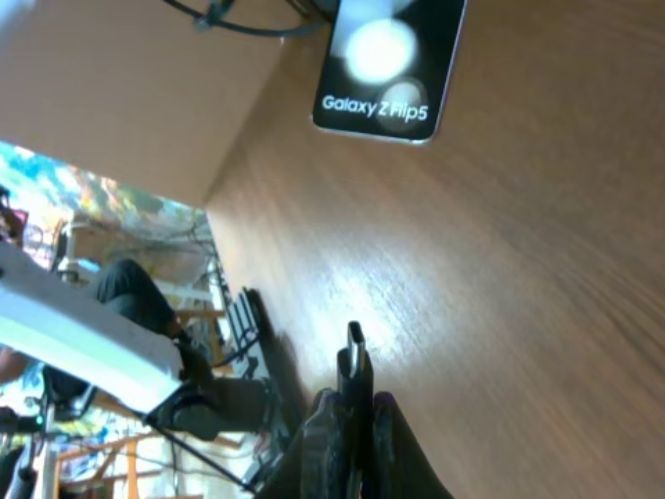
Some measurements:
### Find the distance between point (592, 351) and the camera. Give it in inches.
12.0 inches.

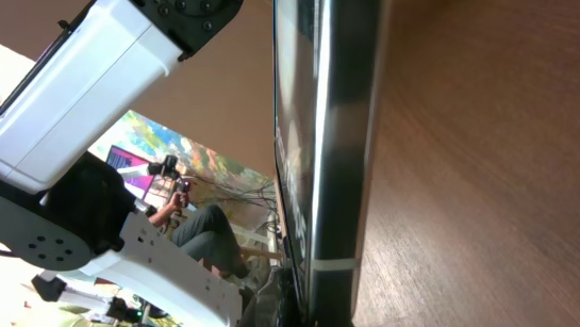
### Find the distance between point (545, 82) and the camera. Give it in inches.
14.8 inches.

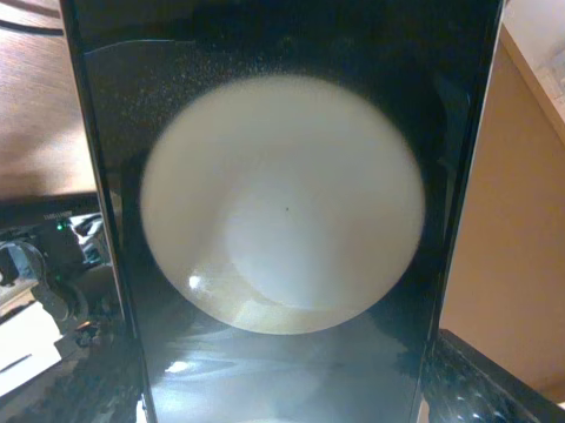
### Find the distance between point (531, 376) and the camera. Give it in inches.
32.4 inches.

